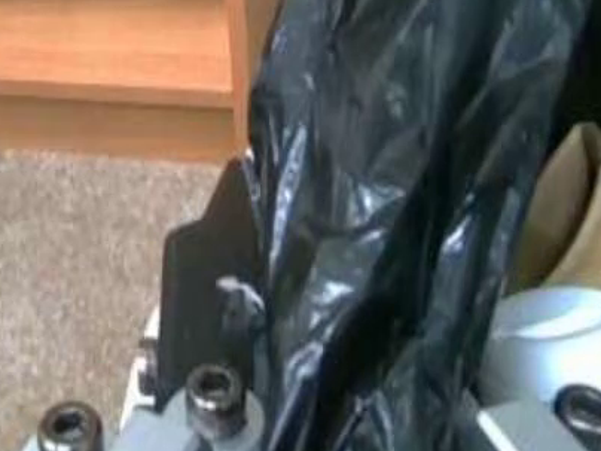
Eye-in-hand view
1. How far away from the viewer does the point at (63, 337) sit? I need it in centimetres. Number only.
47.5
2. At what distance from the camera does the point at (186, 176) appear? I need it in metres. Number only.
0.551
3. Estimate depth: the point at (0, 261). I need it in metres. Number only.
0.507
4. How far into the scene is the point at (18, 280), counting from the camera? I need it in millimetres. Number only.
500
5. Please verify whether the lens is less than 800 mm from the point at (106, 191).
yep
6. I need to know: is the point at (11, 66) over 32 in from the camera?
nope
